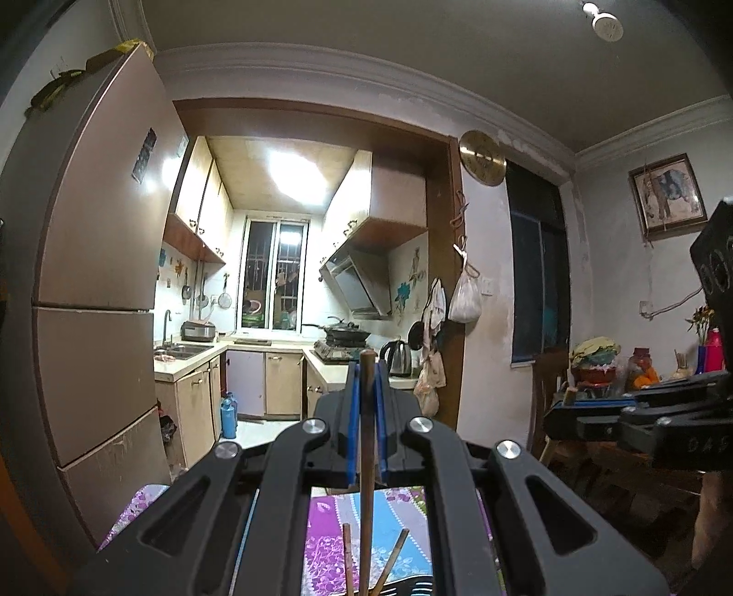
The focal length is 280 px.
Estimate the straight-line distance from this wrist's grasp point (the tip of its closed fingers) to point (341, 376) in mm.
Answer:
1464

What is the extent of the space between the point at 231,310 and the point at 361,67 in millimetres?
2739

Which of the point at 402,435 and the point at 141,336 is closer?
the point at 402,435

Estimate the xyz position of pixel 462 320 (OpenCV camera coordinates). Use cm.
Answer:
(43.0, 7.5, 122.6)

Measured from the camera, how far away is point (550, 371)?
1491mm

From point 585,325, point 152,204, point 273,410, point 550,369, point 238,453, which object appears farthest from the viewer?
point 273,410

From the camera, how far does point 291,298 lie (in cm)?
333.3

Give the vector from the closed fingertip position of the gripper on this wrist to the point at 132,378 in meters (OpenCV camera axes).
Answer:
(-0.727, 0.197, 0.492)

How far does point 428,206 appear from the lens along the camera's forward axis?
1.56 meters

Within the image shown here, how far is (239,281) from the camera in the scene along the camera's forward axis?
305.0cm

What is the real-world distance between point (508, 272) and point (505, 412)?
79.3cm

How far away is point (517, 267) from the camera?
1.52m

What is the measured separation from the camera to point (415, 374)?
1625 millimetres

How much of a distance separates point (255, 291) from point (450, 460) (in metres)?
3.39

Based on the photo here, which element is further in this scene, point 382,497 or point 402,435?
point 382,497

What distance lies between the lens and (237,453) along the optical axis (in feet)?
0.20

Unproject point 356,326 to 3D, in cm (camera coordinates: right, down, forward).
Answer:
(-8.7, 18.5, 225.8)

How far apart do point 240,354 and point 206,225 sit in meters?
1.29

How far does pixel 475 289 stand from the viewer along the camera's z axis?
126.4 centimetres

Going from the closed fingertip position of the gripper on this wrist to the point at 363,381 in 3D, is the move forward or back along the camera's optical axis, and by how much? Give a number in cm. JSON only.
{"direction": "back", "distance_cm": 2.4}

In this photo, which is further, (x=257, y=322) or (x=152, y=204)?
(x=257, y=322)

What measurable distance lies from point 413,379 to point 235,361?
6.142 feet

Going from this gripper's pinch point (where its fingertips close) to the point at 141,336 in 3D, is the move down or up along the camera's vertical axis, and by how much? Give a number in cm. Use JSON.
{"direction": "down", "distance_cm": 7.2}

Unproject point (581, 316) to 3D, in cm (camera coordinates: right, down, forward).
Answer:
(166.2, 10.1, 171.6)

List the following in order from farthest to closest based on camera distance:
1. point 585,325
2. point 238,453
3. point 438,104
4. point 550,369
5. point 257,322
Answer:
point 257,322 > point 585,325 > point 550,369 > point 438,104 > point 238,453

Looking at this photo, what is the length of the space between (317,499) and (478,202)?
1.48m

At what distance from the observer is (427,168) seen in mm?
1563
